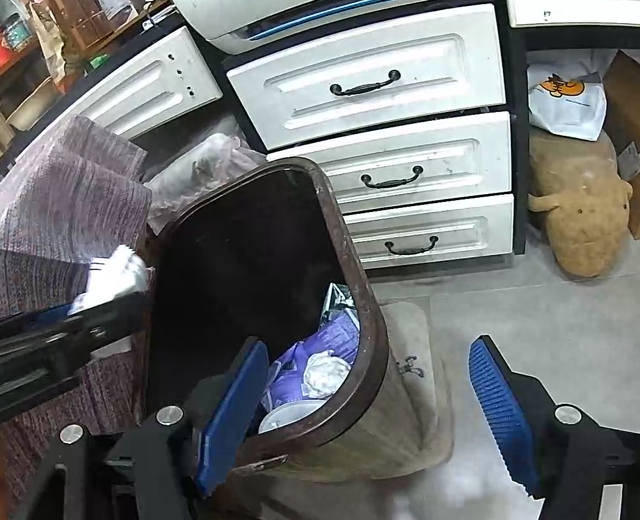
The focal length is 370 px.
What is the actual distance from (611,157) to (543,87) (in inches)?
8.48

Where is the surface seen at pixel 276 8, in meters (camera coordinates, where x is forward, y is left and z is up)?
(0.421, 0.073, 0.347)

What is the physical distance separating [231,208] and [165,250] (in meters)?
0.093

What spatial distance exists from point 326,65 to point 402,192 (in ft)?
0.902

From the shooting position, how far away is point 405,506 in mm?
571

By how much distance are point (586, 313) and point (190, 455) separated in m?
0.832

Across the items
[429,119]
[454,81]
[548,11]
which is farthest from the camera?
[429,119]

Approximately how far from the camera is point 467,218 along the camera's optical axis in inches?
26.71

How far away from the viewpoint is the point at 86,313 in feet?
0.450

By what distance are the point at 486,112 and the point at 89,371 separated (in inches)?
24.46

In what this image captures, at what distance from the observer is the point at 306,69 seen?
1.706 feet

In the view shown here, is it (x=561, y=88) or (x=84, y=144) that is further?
(x=561, y=88)

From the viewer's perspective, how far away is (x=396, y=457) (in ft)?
1.202

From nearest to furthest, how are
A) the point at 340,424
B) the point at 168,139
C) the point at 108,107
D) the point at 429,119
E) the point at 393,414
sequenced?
the point at 340,424 → the point at 393,414 → the point at 429,119 → the point at 108,107 → the point at 168,139

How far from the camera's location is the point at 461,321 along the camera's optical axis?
0.767 meters

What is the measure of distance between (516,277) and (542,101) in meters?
0.410

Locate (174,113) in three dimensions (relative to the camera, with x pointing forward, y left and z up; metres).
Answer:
(0.612, 0.280, 0.269)

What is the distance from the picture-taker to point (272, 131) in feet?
2.060

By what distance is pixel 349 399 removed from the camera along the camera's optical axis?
0.652ft

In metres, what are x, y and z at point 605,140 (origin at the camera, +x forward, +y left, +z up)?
(0.595, -0.621, 0.266)

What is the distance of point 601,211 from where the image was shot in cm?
55.6

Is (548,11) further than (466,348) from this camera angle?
No

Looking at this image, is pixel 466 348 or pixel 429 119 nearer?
pixel 429 119
